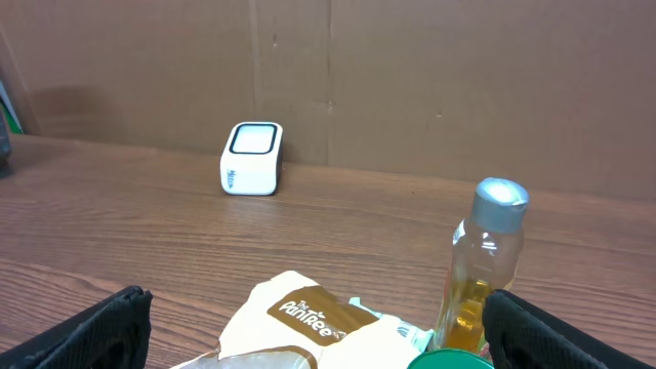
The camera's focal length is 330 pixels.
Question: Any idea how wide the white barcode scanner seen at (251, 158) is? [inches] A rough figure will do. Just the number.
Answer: 4

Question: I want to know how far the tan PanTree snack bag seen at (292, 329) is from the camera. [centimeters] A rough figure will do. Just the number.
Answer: 24

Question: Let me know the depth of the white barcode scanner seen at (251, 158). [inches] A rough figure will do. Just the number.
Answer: 21

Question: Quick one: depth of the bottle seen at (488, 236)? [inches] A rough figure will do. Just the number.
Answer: 8

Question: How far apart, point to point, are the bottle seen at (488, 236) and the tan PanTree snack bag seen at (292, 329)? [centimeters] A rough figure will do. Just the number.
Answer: 15

